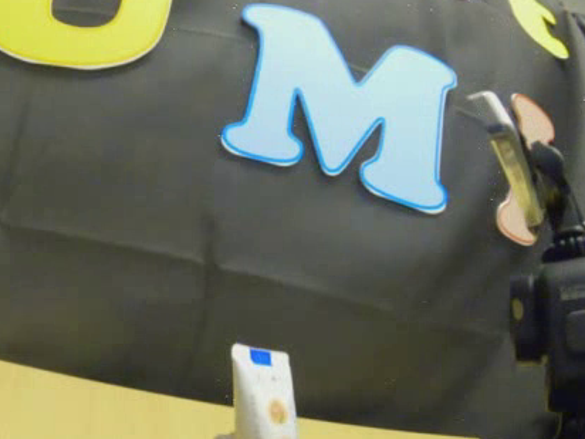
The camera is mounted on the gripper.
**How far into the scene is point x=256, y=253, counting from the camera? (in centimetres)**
67

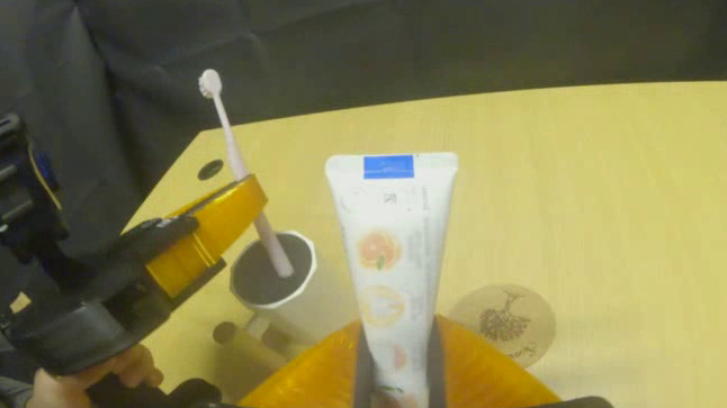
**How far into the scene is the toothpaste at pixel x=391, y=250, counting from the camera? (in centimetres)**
10

